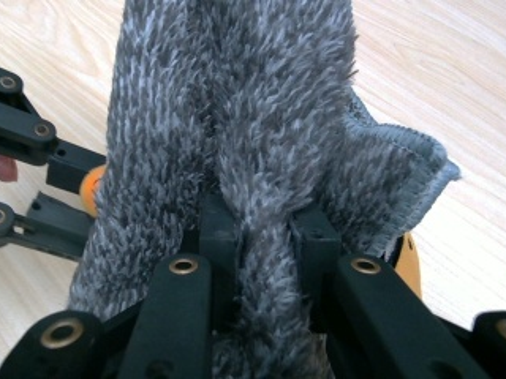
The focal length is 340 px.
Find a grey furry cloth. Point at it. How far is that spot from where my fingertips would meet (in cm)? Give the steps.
Where the fingertips would meet: at (252, 215), depth ≈ 11.2 cm
Grey furry cloth: at (241, 122), depth ≈ 8.7 cm
Ahead = object depth - fingertip depth = 8.7 - 11.2 = -2.5 cm
Right of the fingertips ≈ -0.5 cm
Down from the fingertips ≈ -2.5 cm
Straight-line distance = √(ahead² + right² + down²) = √((-2.5)² + (-0.5)² + (-2.5)²) = 3.6 cm
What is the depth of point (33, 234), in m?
0.124
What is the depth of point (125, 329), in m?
0.067
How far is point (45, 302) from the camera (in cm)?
20.6
